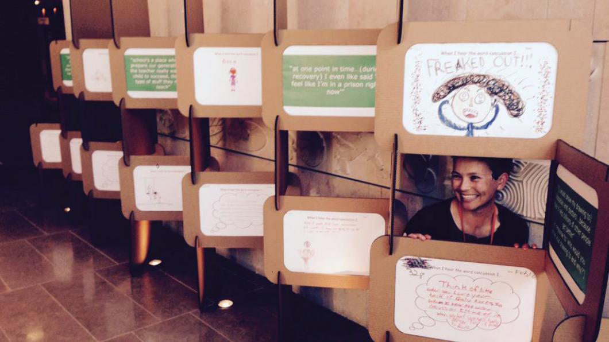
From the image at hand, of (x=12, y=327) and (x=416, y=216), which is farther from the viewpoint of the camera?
(x=12, y=327)

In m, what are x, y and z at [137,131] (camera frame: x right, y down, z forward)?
(-0.93, -0.22, 2.86)

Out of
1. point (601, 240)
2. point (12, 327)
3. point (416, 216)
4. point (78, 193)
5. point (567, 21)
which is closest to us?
point (601, 240)

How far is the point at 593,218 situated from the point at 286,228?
110cm

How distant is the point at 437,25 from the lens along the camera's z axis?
133cm

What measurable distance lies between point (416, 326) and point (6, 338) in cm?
190

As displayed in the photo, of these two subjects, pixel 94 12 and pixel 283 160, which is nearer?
pixel 283 160

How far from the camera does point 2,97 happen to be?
565 centimetres

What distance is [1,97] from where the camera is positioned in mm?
5648

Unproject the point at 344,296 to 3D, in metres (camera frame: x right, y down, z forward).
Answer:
(0.19, 0.60, 2.46)

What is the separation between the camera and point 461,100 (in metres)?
1.34

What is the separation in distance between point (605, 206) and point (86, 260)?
117 inches

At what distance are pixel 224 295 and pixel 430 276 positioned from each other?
150cm

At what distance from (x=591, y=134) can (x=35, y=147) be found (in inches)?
152

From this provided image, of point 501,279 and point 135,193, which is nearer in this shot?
point 501,279

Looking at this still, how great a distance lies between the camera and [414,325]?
152 centimetres

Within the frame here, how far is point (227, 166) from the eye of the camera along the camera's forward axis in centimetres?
303

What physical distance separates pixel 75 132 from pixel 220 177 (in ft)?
5.97

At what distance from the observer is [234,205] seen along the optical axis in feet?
7.49

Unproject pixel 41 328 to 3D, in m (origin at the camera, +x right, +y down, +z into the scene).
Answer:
(-1.24, 0.74, 2.42)

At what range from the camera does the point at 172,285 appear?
2.85m

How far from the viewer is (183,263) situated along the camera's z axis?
124 inches

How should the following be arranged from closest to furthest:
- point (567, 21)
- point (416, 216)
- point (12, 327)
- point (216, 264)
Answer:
point (567, 21)
point (416, 216)
point (12, 327)
point (216, 264)
